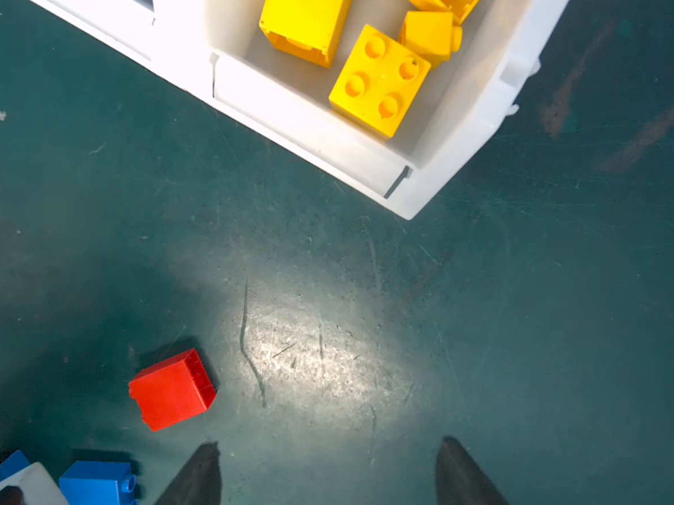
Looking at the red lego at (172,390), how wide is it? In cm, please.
About 4.4 centimeters.
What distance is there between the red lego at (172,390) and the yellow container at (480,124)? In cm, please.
approx 20.2 centimeters
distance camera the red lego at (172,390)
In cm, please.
It's roughly 22.3 centimeters from the lens.
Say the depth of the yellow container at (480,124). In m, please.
It's roughly 0.129 meters from the lens.
